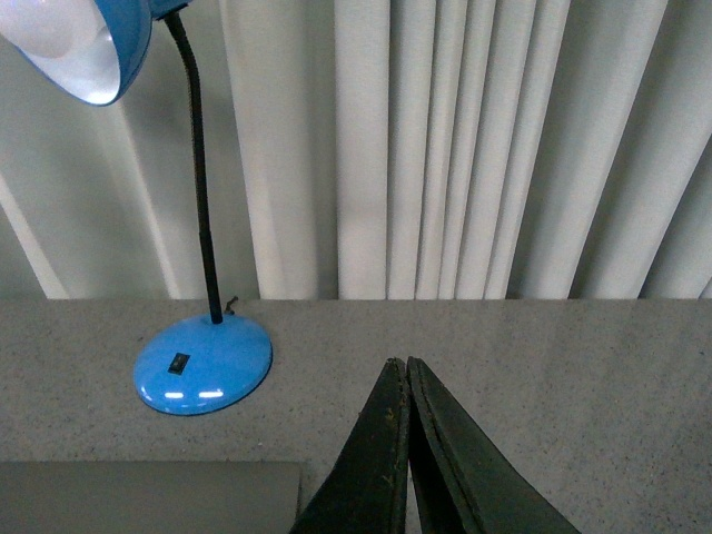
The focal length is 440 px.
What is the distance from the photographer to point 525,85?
40.9cm

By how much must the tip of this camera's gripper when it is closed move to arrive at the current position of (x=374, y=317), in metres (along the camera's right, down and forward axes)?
(0.014, 0.033, 0.439)

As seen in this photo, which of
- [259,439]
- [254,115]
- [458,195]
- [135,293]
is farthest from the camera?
[135,293]

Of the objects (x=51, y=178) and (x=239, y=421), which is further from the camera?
(x=51, y=178)

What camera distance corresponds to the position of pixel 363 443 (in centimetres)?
7.1

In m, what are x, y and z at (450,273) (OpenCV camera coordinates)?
(0.115, 0.001, 0.547)

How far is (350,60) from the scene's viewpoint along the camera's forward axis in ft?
1.31

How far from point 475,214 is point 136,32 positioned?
0.36 m

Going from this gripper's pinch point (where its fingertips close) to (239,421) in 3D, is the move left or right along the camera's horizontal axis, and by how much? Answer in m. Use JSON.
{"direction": "left", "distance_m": 0.116}

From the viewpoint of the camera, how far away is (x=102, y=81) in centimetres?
28.8

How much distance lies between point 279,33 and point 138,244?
325mm

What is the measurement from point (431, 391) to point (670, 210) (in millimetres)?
533

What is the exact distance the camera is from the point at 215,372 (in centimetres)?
43.1

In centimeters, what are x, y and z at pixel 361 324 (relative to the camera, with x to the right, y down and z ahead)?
(0.5, 6.2, 52.9)

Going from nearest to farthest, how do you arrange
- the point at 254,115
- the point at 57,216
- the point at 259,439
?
the point at 259,439 → the point at 254,115 → the point at 57,216

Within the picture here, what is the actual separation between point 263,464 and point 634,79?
47.3 centimetres

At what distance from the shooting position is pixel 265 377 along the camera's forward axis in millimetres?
455

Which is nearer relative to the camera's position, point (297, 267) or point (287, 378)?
point (287, 378)

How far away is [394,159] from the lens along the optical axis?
458mm

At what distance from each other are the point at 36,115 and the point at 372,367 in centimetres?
44.1

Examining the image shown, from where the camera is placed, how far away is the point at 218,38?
0.42 m

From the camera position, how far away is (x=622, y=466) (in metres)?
0.36

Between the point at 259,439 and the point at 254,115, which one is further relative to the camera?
the point at 254,115

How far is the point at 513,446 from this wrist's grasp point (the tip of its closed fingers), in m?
0.34

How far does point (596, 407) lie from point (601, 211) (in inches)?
9.61

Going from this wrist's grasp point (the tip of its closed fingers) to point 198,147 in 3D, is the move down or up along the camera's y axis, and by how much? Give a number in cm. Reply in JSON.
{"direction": "up", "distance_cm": 13.0}

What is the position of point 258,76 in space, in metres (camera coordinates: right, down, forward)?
(-0.091, -0.183, 0.411)
